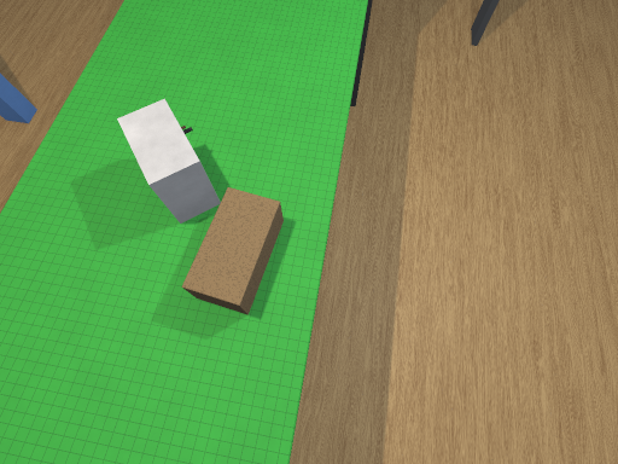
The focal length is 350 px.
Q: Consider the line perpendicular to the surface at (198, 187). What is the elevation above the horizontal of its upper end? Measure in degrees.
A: 0°.
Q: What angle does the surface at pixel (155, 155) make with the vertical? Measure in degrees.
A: 90°.
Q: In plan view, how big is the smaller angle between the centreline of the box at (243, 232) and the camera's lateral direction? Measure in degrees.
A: 73°.
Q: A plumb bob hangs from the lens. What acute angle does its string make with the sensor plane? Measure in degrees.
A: 67°.
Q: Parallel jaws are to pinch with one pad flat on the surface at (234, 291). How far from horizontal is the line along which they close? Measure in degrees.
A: 90°.
